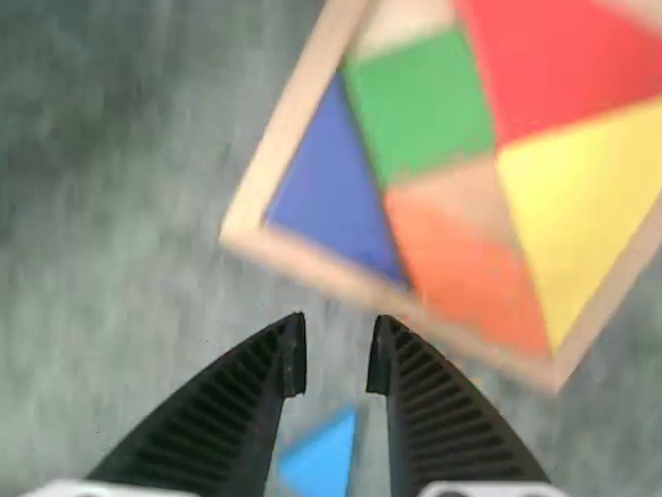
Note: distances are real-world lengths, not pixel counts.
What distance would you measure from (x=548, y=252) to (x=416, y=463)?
94 mm

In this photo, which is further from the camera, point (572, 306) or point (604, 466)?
point (604, 466)

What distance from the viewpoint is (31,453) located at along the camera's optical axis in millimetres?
173

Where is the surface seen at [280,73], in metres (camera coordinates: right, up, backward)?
(-0.014, 0.050, -0.148)

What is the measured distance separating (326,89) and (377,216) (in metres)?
0.040

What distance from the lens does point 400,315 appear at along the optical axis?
0.161 m

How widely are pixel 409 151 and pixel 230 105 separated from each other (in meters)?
0.054

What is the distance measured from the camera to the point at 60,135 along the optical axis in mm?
149

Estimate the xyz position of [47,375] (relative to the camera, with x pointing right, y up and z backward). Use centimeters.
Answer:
(-9.1, -4.1, -16.7)

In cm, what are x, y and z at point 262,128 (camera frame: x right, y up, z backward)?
(-2.0, 3.5, -15.2)

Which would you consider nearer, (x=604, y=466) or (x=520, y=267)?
(x=520, y=267)

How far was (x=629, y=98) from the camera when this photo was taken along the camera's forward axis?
14.5 cm

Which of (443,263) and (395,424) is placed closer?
(395,424)

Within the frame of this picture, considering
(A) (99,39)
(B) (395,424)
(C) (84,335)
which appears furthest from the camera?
(C) (84,335)

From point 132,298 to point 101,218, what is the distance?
26mm

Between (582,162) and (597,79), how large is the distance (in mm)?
23

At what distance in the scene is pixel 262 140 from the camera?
5.97 inches

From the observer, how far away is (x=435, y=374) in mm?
105

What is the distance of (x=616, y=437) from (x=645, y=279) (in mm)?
56

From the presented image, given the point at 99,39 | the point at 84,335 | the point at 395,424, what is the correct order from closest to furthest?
1. the point at 395,424
2. the point at 99,39
3. the point at 84,335

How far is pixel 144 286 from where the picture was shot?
160 mm

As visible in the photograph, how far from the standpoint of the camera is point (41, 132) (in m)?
0.148

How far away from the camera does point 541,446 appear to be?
0.178 meters
